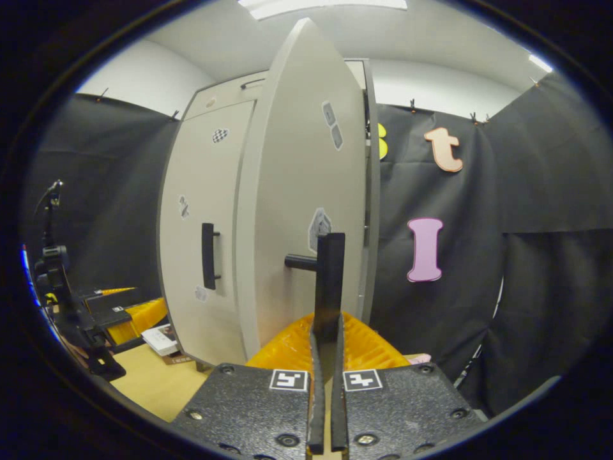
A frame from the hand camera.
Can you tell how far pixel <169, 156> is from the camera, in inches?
16.4
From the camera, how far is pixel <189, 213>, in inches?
15.5
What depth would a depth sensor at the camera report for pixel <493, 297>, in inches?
23.1
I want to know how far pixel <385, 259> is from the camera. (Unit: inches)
31.4
